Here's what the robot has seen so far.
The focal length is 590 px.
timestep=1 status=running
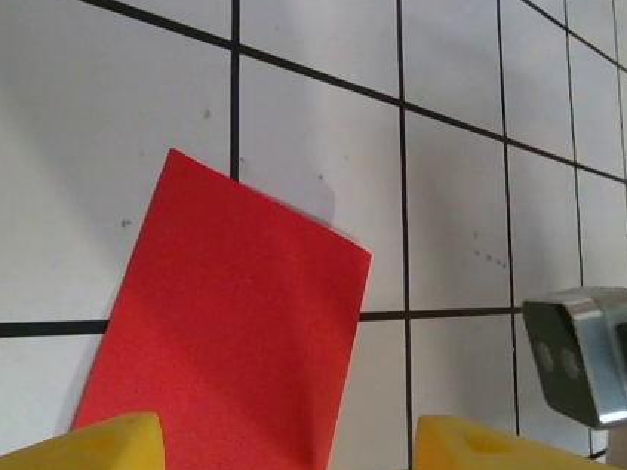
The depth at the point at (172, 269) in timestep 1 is 0.19m.
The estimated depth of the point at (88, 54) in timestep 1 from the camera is 0.17m.
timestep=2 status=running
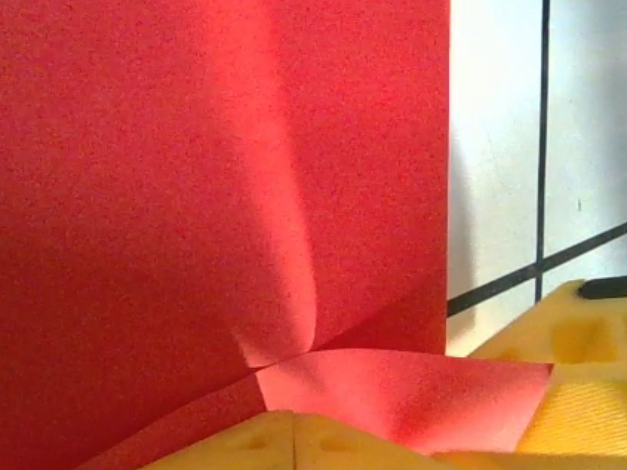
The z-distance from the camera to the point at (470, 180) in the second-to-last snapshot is 0.32m.
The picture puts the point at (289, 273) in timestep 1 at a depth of 0.22m.
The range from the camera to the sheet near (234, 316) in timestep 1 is 0.20m.
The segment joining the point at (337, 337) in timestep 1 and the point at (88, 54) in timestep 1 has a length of 0.14m.
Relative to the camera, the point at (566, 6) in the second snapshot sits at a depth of 0.15m.
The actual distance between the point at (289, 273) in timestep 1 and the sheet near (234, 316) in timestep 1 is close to 0.03m.
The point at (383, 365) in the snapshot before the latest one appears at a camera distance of 0.26m.
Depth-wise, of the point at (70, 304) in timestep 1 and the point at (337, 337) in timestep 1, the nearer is the point at (70, 304) in timestep 1.
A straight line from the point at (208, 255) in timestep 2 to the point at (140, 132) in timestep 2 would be 0.02m long.
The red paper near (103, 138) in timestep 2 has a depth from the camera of 0.07m.
